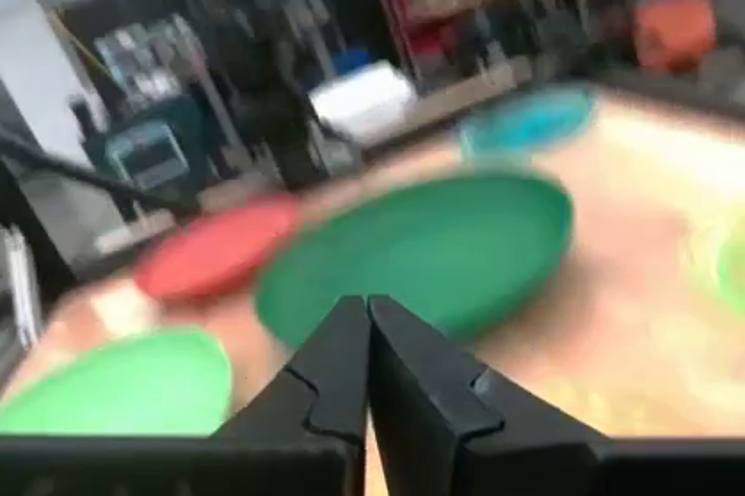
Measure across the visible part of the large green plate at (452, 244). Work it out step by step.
True span ≈ 23.1 cm
Edges: (257, 300), (572, 233)
Span in pixels = sqrt((572 - 257)^2 + (300 - 233)^2) = 322 px
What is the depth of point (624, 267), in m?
0.374
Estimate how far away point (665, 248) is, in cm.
37.3
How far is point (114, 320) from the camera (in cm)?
63.5
